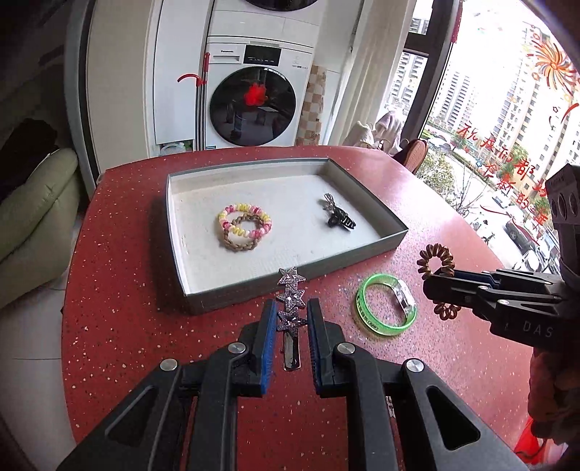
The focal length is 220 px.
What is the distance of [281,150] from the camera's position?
1.561ft

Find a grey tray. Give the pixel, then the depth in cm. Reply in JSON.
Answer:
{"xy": [282, 247], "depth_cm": 26.3}

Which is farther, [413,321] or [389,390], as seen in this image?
[413,321]

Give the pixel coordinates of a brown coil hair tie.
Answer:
(431,259)

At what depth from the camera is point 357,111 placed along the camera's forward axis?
108.9 cm

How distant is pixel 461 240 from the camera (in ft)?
1.225

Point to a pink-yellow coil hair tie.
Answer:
(245,221)

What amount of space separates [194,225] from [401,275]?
0.276 metres

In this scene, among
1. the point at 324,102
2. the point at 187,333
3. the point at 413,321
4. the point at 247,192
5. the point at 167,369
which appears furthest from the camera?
the point at 324,102

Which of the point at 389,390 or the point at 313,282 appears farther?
the point at 313,282

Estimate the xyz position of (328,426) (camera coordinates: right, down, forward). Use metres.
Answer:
(0.030, 0.147, 0.139)

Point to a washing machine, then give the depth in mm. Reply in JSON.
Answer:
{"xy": [254, 98], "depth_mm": 1014}

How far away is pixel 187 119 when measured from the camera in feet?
3.198

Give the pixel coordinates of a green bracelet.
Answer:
[384,306]

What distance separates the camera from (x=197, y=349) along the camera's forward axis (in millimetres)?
168

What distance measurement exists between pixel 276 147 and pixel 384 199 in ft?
0.882

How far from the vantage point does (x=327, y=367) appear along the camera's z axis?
0.242 feet

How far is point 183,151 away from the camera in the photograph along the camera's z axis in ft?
3.606

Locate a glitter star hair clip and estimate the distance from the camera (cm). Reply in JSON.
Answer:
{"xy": [292, 301], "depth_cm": 12.7}

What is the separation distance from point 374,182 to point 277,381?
0.428m

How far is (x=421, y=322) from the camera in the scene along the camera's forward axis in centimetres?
22.5

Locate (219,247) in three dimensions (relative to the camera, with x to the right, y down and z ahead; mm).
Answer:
(-83, 0, 246)

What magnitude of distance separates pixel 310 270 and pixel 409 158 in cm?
88.2
